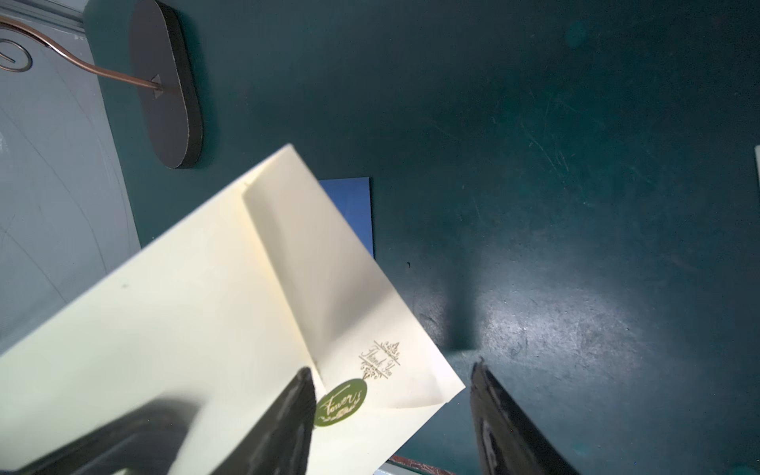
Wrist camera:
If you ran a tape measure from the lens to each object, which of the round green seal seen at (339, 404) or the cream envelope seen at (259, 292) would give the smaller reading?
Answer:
the cream envelope
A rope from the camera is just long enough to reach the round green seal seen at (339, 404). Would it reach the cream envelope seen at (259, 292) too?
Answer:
yes
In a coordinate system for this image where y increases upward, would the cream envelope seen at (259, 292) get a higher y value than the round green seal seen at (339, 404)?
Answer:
yes
